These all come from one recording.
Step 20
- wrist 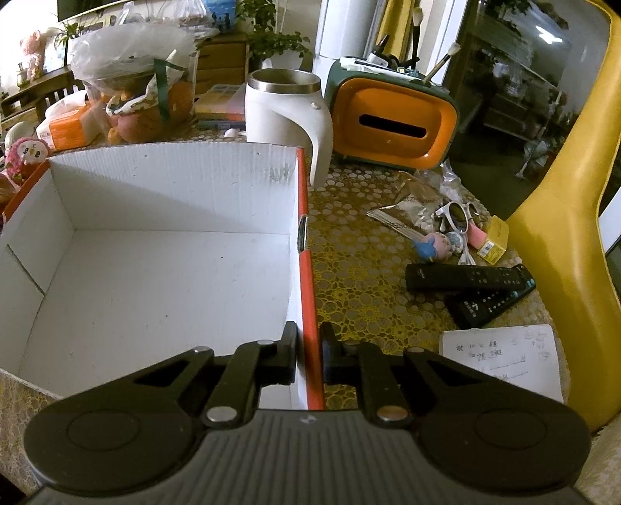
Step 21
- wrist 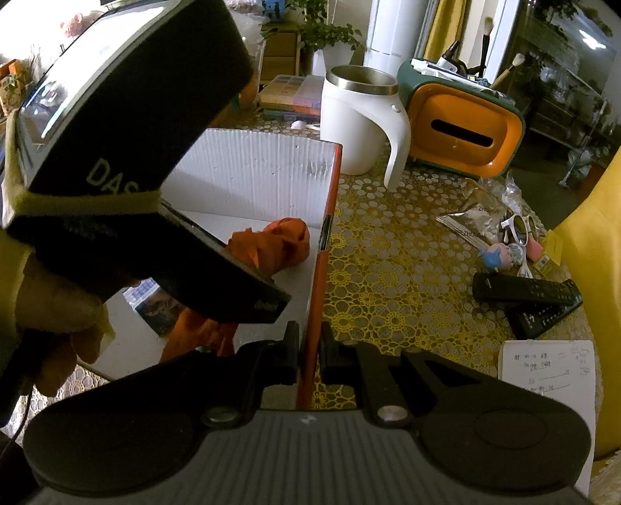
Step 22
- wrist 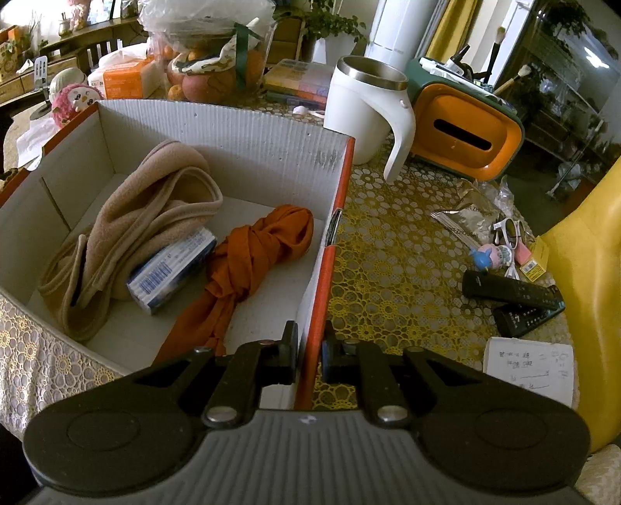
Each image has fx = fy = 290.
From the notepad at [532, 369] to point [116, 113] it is 52.3 cm.
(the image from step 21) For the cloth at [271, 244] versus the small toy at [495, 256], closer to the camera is the cloth.
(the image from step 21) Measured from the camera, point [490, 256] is 27.5 cm away.
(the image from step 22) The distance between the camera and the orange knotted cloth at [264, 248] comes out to 22.6 cm.
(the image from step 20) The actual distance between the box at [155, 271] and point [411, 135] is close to 36.4 cm.
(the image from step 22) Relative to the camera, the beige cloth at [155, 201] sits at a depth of 19.5 cm.
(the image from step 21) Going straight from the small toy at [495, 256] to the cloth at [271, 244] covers 23.8 cm.
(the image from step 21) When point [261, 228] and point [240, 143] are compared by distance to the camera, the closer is point [240, 143].
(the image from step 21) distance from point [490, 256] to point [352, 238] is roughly 15.8 cm
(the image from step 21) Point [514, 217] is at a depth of 28.4 cm.
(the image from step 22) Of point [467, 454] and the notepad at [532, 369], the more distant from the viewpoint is the notepad at [532, 369].
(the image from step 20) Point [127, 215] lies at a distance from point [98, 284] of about 8.4 cm.
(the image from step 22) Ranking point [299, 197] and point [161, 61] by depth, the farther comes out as point [161, 61].
